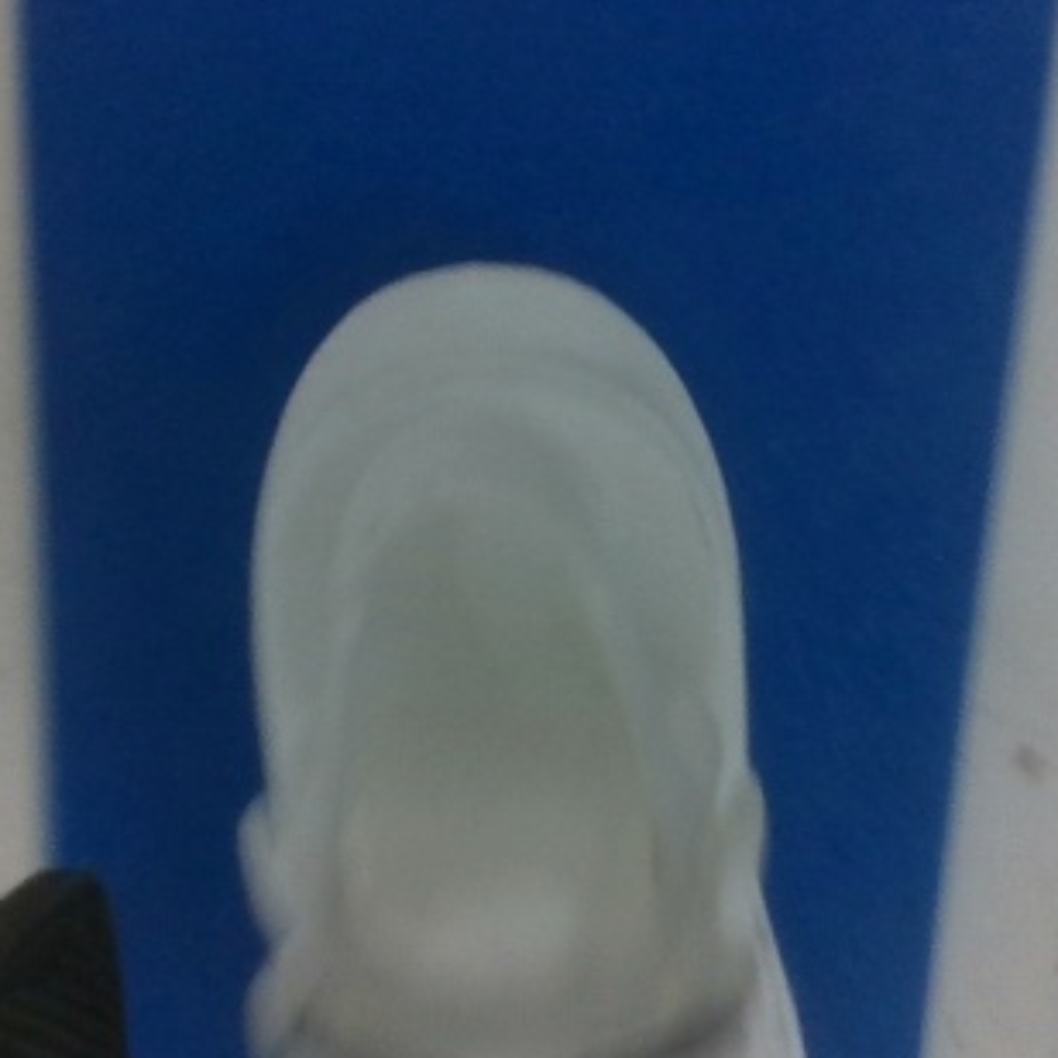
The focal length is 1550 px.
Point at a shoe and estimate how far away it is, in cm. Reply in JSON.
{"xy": [506, 771], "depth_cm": 15.8}
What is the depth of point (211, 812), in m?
0.17
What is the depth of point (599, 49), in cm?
15.5
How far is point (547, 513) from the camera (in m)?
0.15
